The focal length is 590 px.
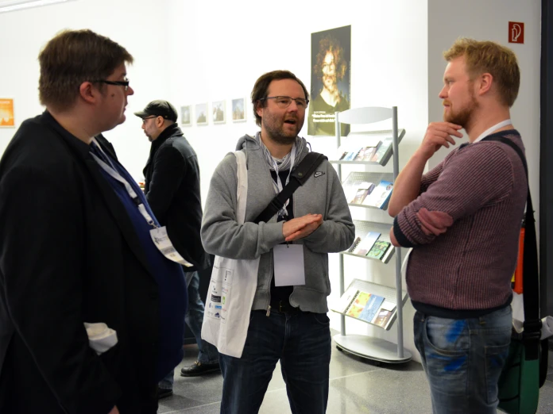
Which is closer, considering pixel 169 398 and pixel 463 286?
pixel 463 286

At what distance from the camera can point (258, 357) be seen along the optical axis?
6.63ft

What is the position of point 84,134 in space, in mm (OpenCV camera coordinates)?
(-457, -173, 1407)

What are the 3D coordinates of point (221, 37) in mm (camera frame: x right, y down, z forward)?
(-684, -2102, 7296)

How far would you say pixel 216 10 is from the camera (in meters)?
7.40

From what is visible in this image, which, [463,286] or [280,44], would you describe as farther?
[280,44]

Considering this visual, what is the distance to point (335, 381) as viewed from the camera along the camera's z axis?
12.7 feet

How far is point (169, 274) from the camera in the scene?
5.07ft

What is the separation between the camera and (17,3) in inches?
271

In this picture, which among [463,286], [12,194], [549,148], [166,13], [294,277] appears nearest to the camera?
[12,194]

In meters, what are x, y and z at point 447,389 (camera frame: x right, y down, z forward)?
(0.48, 0.51, 1.65)

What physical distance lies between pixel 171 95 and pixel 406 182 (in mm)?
7727

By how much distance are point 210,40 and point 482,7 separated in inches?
167

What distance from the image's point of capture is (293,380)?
2091mm

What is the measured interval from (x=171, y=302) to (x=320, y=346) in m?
0.73

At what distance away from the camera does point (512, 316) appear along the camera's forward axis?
71.1 inches

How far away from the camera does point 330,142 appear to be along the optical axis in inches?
204

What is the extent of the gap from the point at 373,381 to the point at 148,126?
2225 mm

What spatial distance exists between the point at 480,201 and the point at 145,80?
8100 millimetres

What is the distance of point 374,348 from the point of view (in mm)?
4318

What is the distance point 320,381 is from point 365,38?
320cm

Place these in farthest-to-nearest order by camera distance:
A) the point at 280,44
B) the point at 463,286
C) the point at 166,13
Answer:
the point at 166,13 → the point at 280,44 → the point at 463,286

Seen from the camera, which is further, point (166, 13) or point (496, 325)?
point (166, 13)
